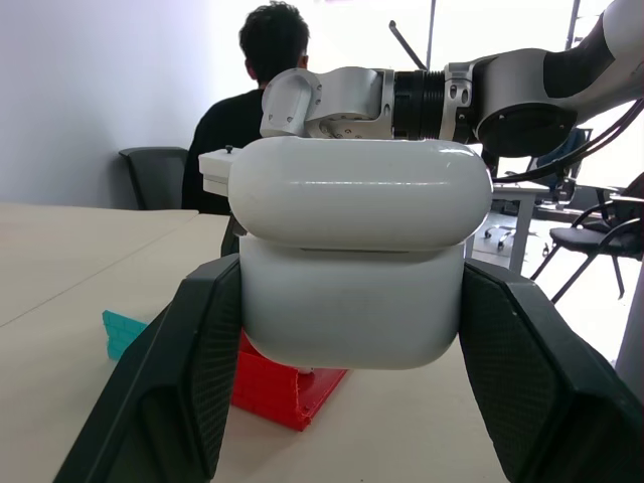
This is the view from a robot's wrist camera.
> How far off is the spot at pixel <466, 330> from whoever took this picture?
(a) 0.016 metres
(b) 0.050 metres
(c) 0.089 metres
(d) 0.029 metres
c
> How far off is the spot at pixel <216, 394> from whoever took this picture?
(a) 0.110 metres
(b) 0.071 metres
b
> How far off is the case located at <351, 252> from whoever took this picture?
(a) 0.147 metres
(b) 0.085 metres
b
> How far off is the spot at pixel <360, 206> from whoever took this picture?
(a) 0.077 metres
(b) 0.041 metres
a
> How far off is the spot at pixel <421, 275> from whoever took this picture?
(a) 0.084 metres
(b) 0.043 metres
a
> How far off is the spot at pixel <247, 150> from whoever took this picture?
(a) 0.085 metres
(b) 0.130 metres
a
